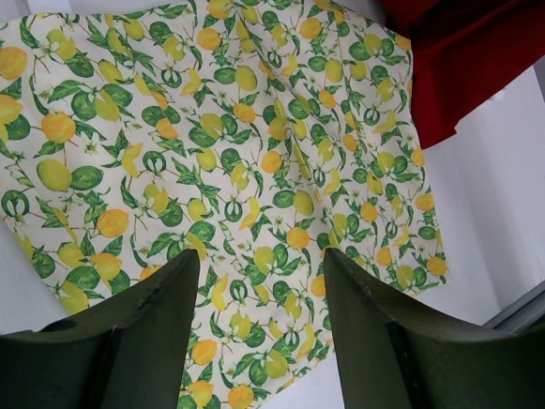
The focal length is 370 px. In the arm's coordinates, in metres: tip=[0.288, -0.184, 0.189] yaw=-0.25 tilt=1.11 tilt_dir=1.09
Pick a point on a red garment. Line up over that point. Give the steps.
Red garment: at (477, 37)
Spot straight below the gripper: (180, 264)
Error right in the image ≈ 0.282 m
Error up in the image ≈ 0.230 m
Image right, in the arm's axes = (cos(yaw), sin(yaw)) = (cos(-0.25), sin(-0.25)) = (0.969, -0.247)
Image up, in the arm's axes = (-sin(yaw), cos(yaw)) = (0.247, 0.969)
Move = error right * image right + error up * image up = 0.282 * (0.969, -0.247) + 0.230 * (0.247, 0.969) = (0.330, 0.153) m
New position = tip + move = (0.288, -0.184) + (0.330, 0.153) = (0.618, -0.031) m
Distance to move = sqrt(0.330^2 + 0.153^2) = 0.364 m
Lined up already (within 0.02 m)? 0.364 >= 0.02, so no
